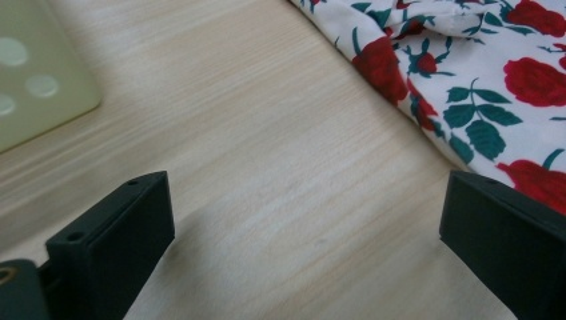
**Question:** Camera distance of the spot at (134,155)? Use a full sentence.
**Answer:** The range from the camera to the spot at (134,155) is 0.118 m.

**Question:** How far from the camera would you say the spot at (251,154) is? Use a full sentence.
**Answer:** Along the camera's viewing axis, the spot at (251,154) is 0.119 m out.

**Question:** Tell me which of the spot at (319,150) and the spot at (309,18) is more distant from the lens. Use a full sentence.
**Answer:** As for the spot at (319,150) and the spot at (309,18), the farther away is the spot at (309,18).

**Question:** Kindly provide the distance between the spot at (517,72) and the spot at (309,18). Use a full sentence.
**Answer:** The straight-line distance between the spot at (517,72) and the spot at (309,18) is 0.109 m.

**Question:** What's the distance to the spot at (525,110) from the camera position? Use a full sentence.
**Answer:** The range from the camera to the spot at (525,110) is 0.131 m.

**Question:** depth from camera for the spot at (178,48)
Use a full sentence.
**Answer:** From where the picture was taken, the spot at (178,48) is about 0.150 m away.

